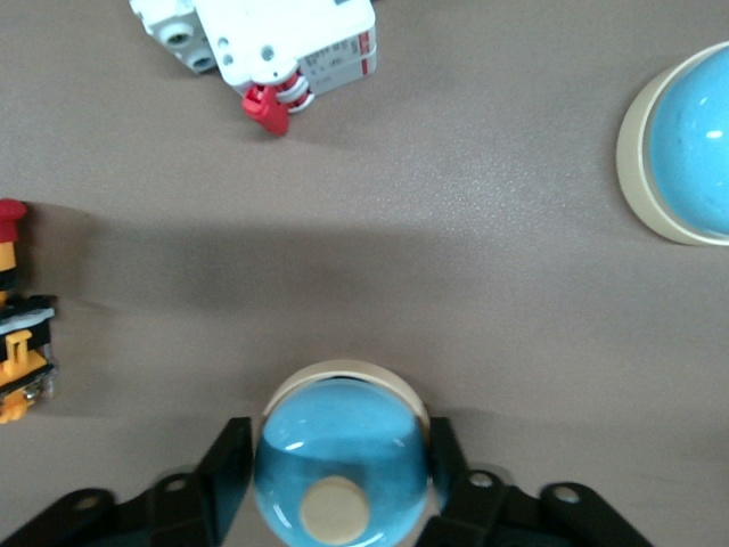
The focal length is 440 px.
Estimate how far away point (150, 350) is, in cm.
16.4
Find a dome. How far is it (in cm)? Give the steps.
Pixel: (343, 451)
Opposite edges: (255, 453), (427, 453)
Span in the image = 427 - 255 = 172 px
Actual span: about 5.5 cm
Depth = focal length * actual span / span in the image = 440 * 5.5 / 172 = 14.1 cm
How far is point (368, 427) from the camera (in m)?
0.132
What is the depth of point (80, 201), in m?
0.158
